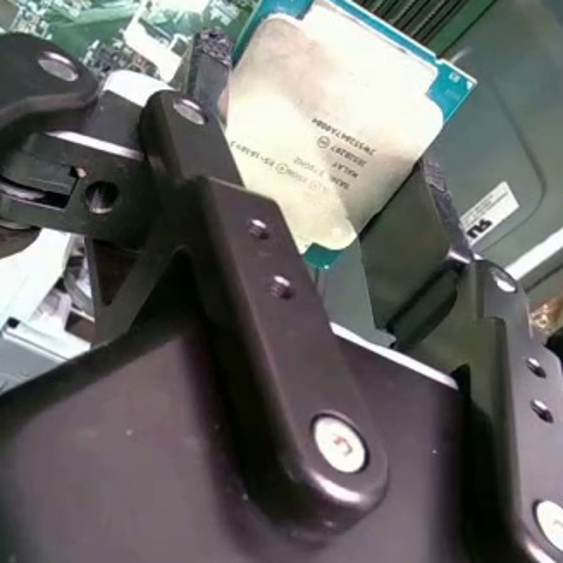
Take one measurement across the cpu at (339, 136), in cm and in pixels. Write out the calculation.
Real size: about 4.9 cm
Edge pixels: (234, 70), (405, 177)
Apparent size = sqrt((405 - 234)^2 + (177 - 70)^2) = 202 px
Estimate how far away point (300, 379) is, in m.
0.075
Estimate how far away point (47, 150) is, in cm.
11.1
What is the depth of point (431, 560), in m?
0.076
